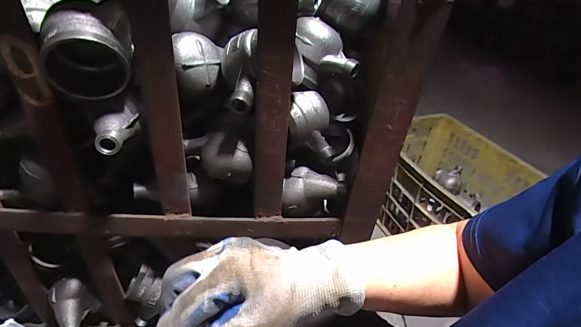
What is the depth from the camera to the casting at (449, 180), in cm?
119.2
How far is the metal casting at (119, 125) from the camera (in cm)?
37.2
